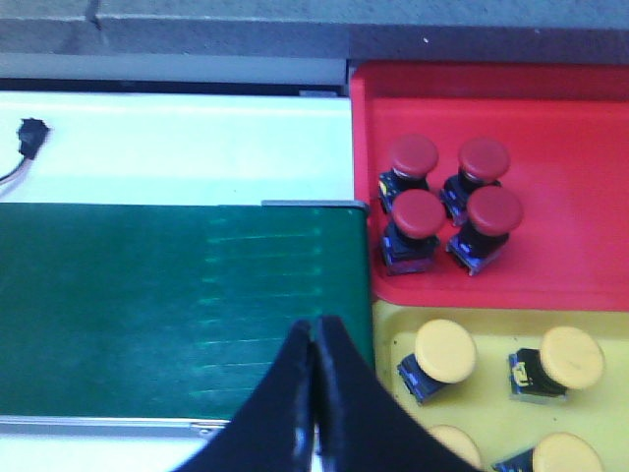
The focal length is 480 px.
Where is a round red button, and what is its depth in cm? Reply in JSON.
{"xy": [418, 211], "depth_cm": 34.1}
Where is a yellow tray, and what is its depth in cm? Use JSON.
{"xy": [503, 427], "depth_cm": 34.0}
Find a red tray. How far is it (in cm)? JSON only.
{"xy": [560, 117], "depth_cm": 48.0}
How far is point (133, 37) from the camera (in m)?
0.436
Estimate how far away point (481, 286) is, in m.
0.391
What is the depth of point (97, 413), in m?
0.286
